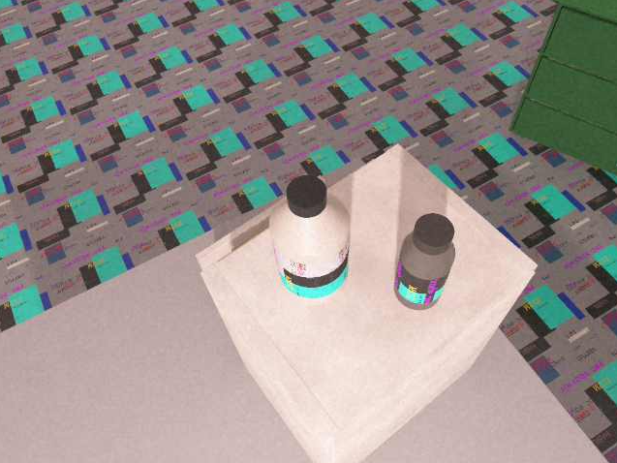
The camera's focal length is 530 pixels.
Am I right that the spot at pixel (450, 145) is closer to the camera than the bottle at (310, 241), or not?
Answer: No
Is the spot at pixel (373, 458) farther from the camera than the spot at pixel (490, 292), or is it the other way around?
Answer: It's the spot at pixel (373, 458).
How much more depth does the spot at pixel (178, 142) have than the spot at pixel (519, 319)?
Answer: I'd say 40.0 cm.
